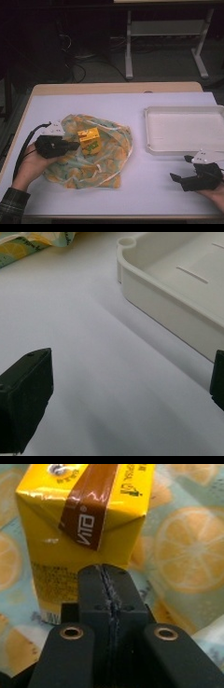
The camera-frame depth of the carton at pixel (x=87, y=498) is 10.7 cm.
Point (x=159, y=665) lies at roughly 6.4 cm from the camera.
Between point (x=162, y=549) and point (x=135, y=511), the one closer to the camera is point (x=135, y=511).
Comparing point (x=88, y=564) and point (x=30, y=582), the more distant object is point (x=30, y=582).
